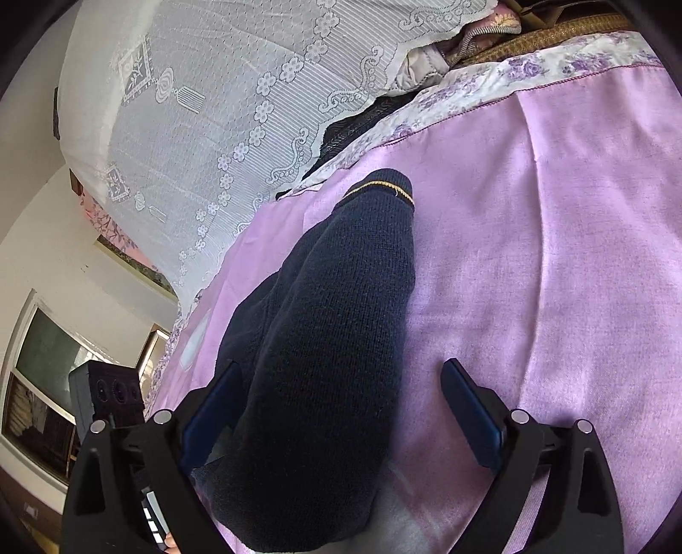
* **depth to the surface at column 167, row 217:** 69.1 cm
* **larger camera distance the surface at column 174, row 341 or the surface at column 541, row 368:** The surface at column 174, row 341
* **camera-to-surface at column 170, row 269 distance:** 85.2 cm
* **the surface at column 400, row 305 camera range:** 13.6 cm
* **less depth (the surface at column 206, row 270 vs the surface at column 218, row 203):** The surface at column 218, row 203
